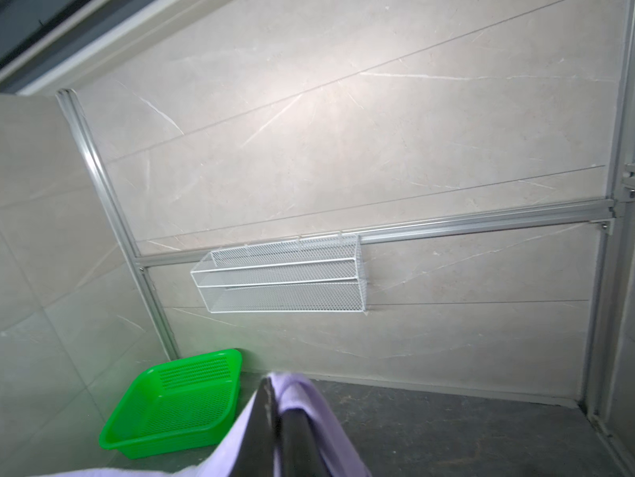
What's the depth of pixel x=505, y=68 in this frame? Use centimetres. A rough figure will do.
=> Depth: 51 centimetres.
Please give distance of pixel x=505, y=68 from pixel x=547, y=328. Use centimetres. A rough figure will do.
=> 51 centimetres
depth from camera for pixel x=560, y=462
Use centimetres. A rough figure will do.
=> 57 centimetres, roughly.
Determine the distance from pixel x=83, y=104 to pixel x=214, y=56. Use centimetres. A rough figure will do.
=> The distance is about 46 centimetres.
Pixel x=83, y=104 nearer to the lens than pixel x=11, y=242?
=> No
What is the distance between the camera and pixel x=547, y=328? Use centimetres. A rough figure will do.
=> That's 66 centimetres.
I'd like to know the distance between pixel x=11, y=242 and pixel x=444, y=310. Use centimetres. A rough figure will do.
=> ~106 centimetres
